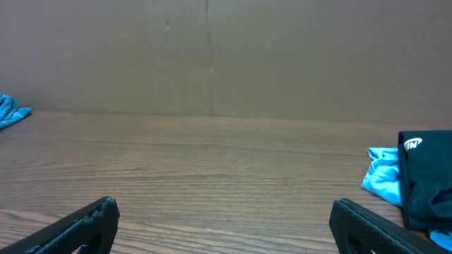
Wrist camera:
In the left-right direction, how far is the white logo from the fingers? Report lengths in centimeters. right: 29.0
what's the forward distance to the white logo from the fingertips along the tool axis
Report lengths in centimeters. 23.9
